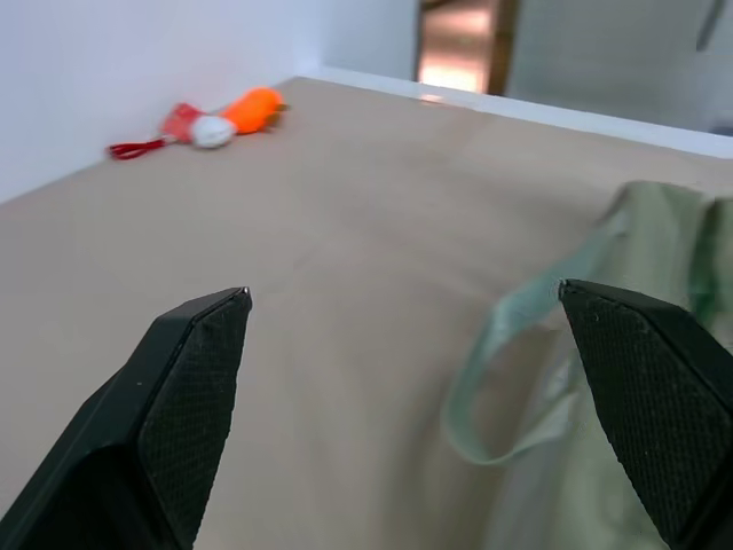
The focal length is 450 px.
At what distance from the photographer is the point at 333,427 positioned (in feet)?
0.96

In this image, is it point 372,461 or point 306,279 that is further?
point 306,279

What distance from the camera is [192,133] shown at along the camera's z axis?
0.66 meters

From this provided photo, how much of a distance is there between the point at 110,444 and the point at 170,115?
2.461 ft

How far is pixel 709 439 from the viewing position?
0.06m

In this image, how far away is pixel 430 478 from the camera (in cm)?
26.5

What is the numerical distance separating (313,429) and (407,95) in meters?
0.72

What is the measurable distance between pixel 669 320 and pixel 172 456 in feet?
0.26

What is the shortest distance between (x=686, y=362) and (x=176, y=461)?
7.6 cm

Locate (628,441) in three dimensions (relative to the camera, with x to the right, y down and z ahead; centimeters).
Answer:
(4.5, 2.9, 7.7)

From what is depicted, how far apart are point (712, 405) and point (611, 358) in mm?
23

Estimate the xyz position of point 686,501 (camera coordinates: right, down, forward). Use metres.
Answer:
(0.045, 0.032, 0.063)

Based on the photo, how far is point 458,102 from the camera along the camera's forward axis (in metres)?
0.83

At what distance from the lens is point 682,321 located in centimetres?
7.2

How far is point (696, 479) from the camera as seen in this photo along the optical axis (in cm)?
6.1

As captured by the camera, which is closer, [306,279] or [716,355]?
[716,355]

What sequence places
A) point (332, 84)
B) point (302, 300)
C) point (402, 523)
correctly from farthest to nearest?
point (332, 84) → point (302, 300) → point (402, 523)

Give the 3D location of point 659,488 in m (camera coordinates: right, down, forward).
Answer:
(0.045, 0.033, 0.069)

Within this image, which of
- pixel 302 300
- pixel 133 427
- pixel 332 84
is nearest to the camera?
pixel 133 427

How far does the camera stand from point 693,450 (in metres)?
0.06

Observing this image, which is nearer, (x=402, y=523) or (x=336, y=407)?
(x=402, y=523)

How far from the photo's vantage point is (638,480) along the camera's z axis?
7.4 cm

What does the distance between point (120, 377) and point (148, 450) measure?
1.3 centimetres
